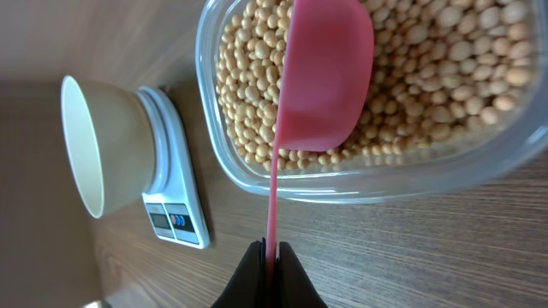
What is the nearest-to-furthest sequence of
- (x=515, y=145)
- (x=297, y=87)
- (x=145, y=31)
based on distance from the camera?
(x=515, y=145), (x=297, y=87), (x=145, y=31)

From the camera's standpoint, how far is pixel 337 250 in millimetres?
209

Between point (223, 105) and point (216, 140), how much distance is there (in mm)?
22

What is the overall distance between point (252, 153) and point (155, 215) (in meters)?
0.316

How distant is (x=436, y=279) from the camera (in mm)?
161

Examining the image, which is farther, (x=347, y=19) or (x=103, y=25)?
(x=103, y=25)

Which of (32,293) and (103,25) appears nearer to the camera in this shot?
(103,25)

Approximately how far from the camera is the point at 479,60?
101mm

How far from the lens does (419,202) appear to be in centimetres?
16.1

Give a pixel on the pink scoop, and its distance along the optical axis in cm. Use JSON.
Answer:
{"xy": [325, 78], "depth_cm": 10.2}

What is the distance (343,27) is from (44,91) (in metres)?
1.140

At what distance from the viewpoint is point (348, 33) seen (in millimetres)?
104

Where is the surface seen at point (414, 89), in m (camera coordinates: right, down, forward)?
(0.061, -0.027, 0.118)

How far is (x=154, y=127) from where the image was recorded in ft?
1.047

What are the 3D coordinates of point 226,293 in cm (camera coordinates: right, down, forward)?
(-1.0, 3.1, 6.1)

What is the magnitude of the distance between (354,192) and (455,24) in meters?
0.074

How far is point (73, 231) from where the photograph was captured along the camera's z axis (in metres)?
0.942

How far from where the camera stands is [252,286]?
63mm

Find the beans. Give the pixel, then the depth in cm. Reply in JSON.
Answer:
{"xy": [428, 60], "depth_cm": 11.2}
